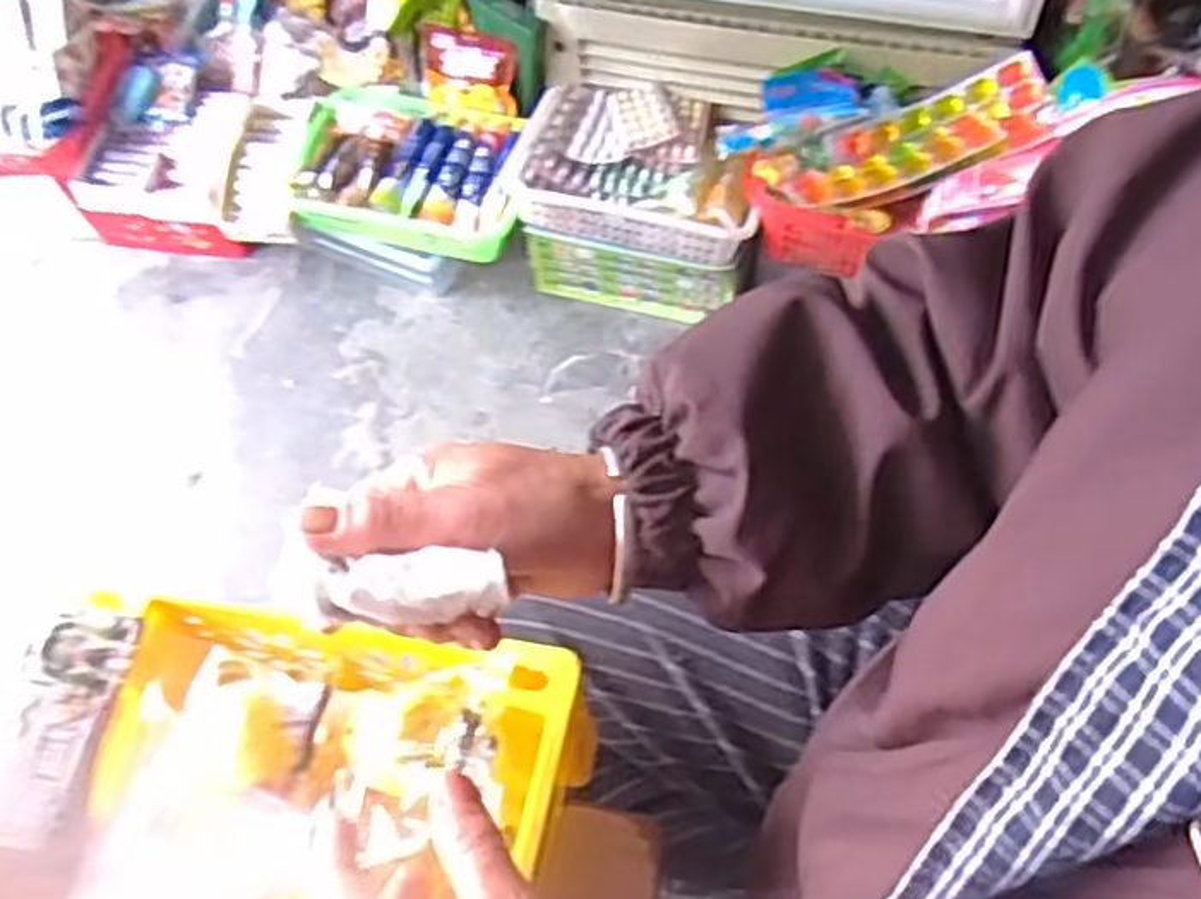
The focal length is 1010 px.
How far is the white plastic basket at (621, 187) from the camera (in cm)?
112.3
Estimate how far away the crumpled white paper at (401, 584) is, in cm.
34.4
